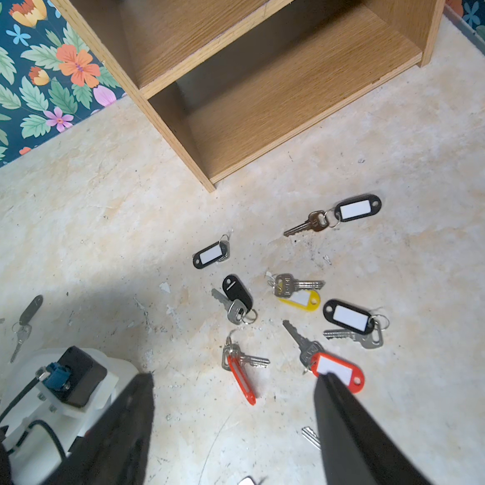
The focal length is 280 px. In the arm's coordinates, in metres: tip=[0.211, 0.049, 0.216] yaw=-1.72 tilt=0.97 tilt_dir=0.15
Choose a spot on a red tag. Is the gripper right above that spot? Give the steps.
Red tag: pixel (325, 364)
Spot straight below the gripper: (311, 379)
Offset right in the image ~ 0.014 m
Offset up in the image ~ 0.012 m
Image right, in the arm's axes = (cos(yaw), sin(yaw)) = (cos(-1.72), sin(-1.72)) = (-0.149, -0.989)
Image up, in the arm's axes = (-sin(yaw), cos(yaw)) = (0.989, -0.149)
Move = offset right * image right + offset up * image up = 0.014 * (-0.149, -0.989) + 0.012 * (0.989, -0.149) = (0.010, -0.016) m
New position = tip + move = (0.211, 0.049) + (0.010, -0.016) = (0.221, 0.033) m
Length of the move = sqrt(0.010**2 + (-0.016)**2) = 0.019 m
Lined up (within 0.02 m)? 0.019 < 0.02, so yes
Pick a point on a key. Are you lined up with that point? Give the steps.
Key: pixel (317, 222)
Spot straight below the gripper: (311, 379)
Offset right in the image ~ 0.024 m
Offset up in the image ~ 0.153 m
Image right, in the arm's axes = (cos(yaw), sin(yaw)) = (cos(-1.72), sin(-1.72)) = (-0.149, -0.989)
Image up, in the arm's axes = (-sin(yaw), cos(yaw)) = (0.989, -0.149)
Move = offset right * image right + offset up * image up = 0.024 * (-0.149, -0.989) + 0.153 * (0.989, -0.149) = (0.148, -0.047) m
New position = tip + move = (0.211, 0.049) + (0.148, -0.047) = (0.359, 0.002) m
Length of the move = sqrt(0.148**2 + (-0.047)**2) = 0.155 m
Lined up (within 0.02 m)? 0.155 >= 0.02, so no
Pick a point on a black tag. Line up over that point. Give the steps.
Black tag: pixel (233, 288)
Spot straight below the gripper: (311, 379)
Offset right in the image ~ -0.078 m
Offset up in the image ~ 0.088 m
Image right, in the arm's axes = (cos(yaw), sin(yaw)) = (cos(-1.72), sin(-1.72)) = (-0.149, -0.989)
Image up, in the arm's axes = (-sin(yaw), cos(yaw)) = (0.989, -0.149)
Move = offset right * image right + offset up * image up = -0.078 * (-0.149, -0.989) + 0.088 * (0.989, -0.149) = (0.099, 0.064) m
New position = tip + move = (0.211, 0.049) + (0.099, 0.064) = (0.310, 0.113) m
Length of the move = sqrt(0.099**2 + 0.064**2) = 0.118 m
Lined up before the move (within 0.02 m)? 0.118 >= 0.02, so no
